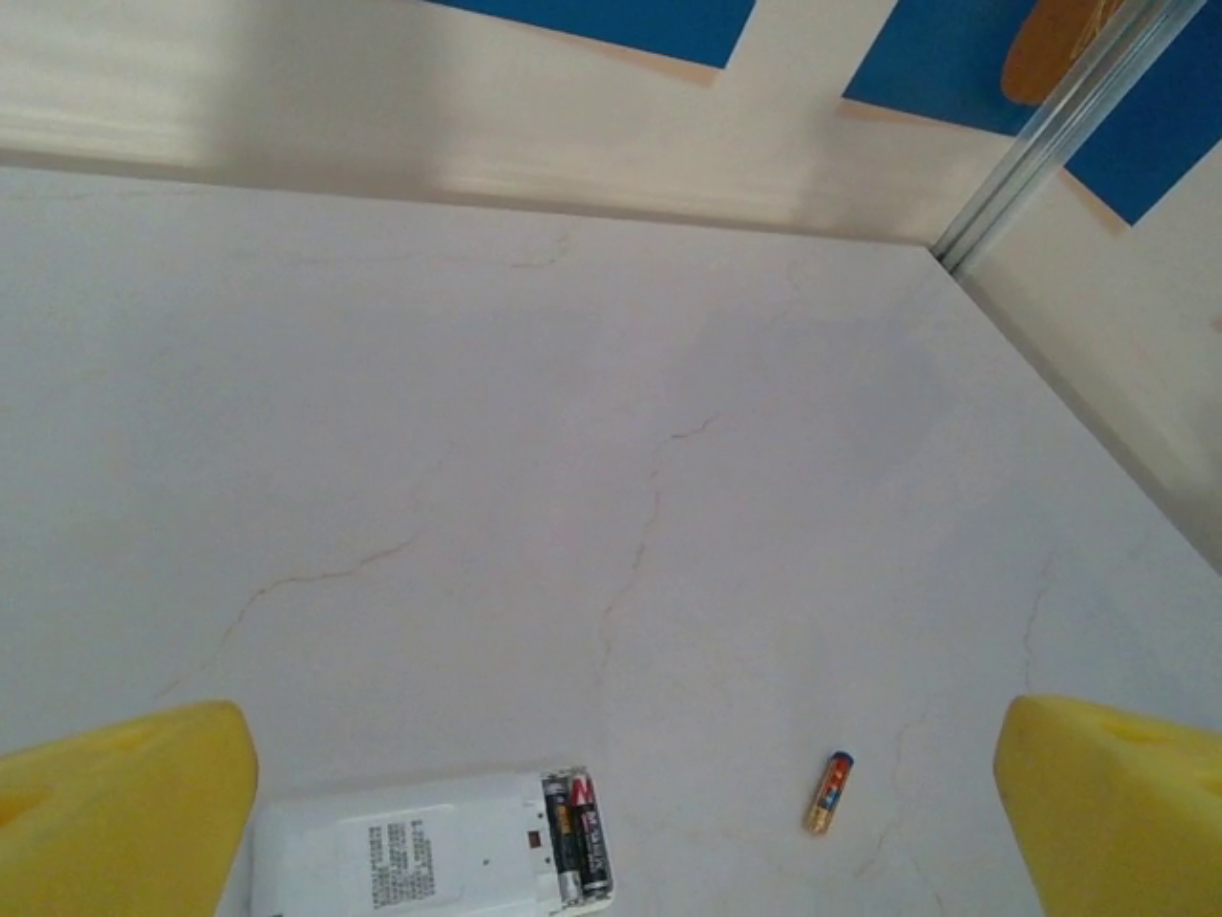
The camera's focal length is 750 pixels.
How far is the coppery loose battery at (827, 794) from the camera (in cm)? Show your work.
Actual size ≈ 4.0 cm
Edges: (813, 834), (843, 753)
Size in the image = sqrt((843 - 813)^2 + (834 - 753)^2) = 86 px
Distance from the camera = focal length * actual size / size in the image = 750 * 4.0 / 86 = 34.9 cm
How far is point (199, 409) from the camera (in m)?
0.36
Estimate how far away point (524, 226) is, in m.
0.56
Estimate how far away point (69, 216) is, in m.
0.41
